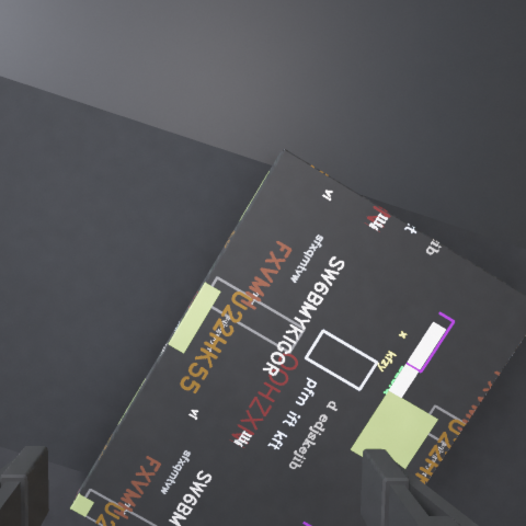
Still short of the box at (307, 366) after the jaws advance 0.3 m straight ahead? Answer yes or no.
Answer:
No
The surface at (286, 88) — how much sideways and how much up or down to line up in metres?
Answer:
Right by 0.045 m / up by 0.138 m
what in-plane offset gets the end effector aligned with the surface at (317, 196) in the wrist cam view
(Unit: metres)
Answer:
Right by 0.059 m / up by 0.077 m
Along the approach direction, how far must the gripper still advance to reach the surface at (286, 88) in metres?
Answer:
0.164 m
Which way should the end effector shift to line up with the box, left or right?
Answer:
Right
